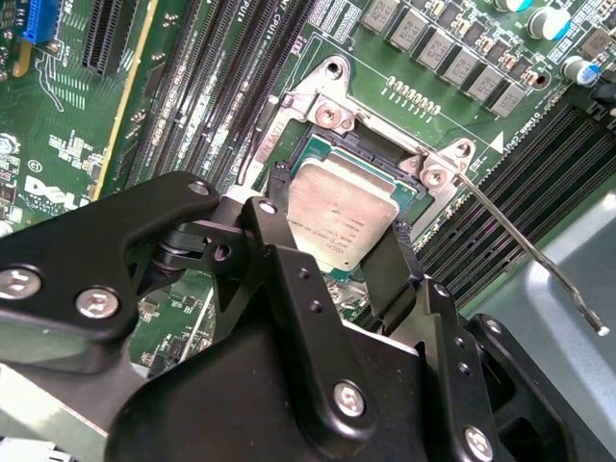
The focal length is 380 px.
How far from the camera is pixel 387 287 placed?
0.14 m

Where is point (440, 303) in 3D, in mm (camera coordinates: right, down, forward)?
(39, 22, 110)

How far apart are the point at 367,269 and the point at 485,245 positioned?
0.05m

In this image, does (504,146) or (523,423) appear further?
(504,146)

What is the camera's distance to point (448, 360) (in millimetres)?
85

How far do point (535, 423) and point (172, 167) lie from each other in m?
0.14

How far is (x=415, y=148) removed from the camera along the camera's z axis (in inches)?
5.25

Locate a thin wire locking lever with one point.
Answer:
(531,252)

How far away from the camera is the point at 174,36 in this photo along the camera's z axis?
117 mm

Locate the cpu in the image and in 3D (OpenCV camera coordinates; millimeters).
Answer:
(339, 206), at (12, -8, 145)

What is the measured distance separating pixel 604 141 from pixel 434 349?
0.354 ft

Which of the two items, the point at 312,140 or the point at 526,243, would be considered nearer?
the point at 526,243

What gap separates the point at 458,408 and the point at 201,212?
0.08 m

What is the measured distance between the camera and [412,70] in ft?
0.41

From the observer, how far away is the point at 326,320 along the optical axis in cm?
7.7

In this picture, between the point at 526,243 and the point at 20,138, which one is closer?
the point at 526,243

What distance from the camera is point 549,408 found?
0.09m

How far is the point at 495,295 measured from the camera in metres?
0.18

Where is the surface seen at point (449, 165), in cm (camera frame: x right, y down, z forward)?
(5.3, -2.3, 13.9)
